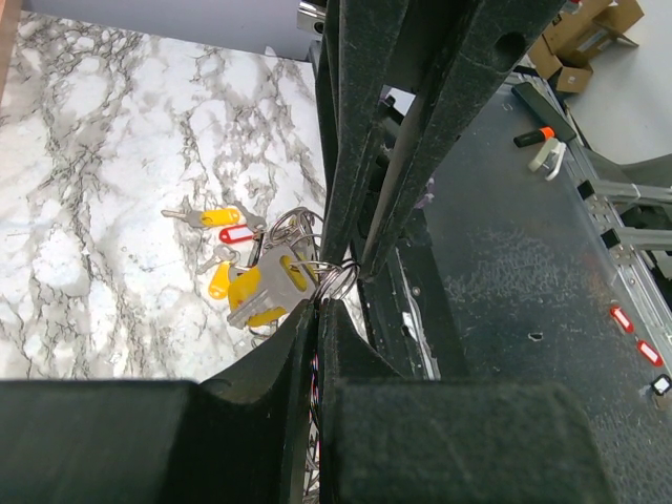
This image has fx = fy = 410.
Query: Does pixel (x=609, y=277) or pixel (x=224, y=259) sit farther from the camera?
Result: pixel (x=609, y=277)
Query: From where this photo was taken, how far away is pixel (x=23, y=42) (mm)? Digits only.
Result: 535
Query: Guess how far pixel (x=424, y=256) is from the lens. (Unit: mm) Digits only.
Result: 593
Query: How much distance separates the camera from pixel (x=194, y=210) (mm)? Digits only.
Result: 505
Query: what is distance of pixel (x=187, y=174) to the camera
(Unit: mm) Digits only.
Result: 526
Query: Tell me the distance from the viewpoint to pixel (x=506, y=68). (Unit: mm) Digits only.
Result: 104
